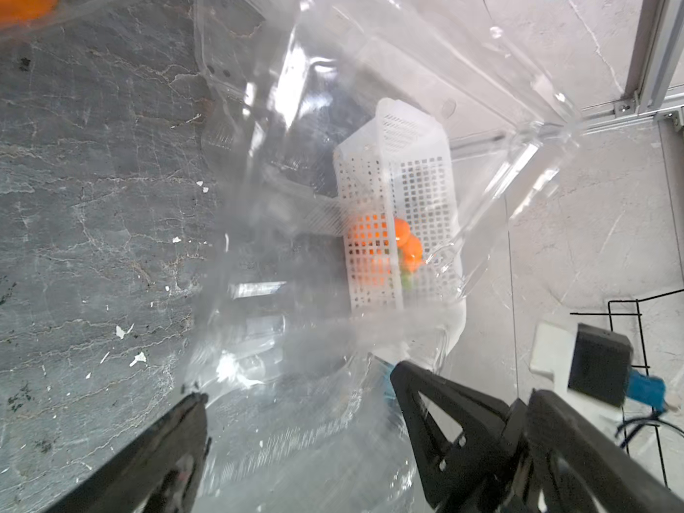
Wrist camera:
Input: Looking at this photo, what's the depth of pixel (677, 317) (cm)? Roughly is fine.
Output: The depth is 47 centimetres.
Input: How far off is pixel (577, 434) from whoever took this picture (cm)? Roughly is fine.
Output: Around 7 centimetres.
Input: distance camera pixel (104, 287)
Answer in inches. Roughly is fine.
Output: 10 inches, roughly.
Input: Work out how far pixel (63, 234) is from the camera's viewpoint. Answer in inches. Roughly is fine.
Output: Maybe 9 inches.
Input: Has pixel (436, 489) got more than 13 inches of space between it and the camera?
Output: No.
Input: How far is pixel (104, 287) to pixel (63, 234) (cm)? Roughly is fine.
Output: I'd say 4 centimetres.
